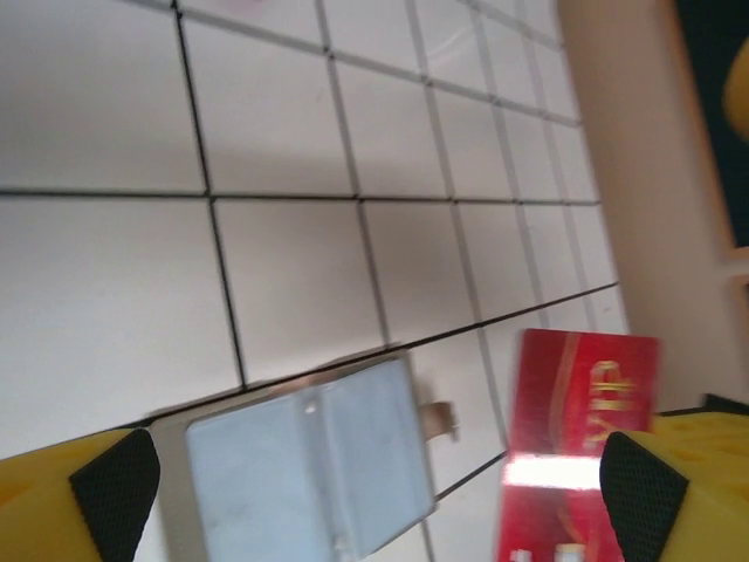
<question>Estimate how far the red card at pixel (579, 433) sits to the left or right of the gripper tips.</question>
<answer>Right: 66 mm.</answer>
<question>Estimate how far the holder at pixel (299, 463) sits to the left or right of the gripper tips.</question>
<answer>Left: 39 mm.</answer>
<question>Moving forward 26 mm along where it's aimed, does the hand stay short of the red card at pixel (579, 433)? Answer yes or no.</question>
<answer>Yes.</answer>
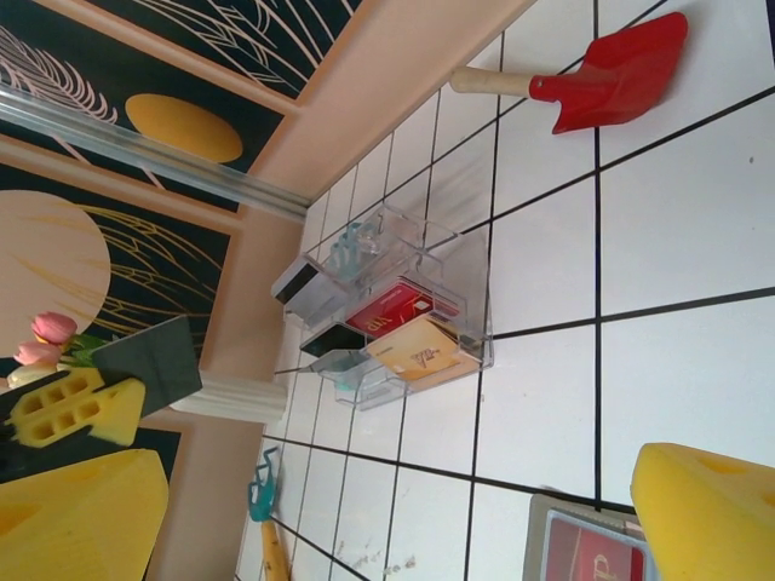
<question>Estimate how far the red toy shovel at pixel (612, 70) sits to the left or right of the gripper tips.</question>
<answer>Right: 143 mm.</answer>
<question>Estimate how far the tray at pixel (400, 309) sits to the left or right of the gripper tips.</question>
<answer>Right: 7 mm.</answer>
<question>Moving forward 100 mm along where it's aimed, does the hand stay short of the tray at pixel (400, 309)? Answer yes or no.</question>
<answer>Yes.</answer>
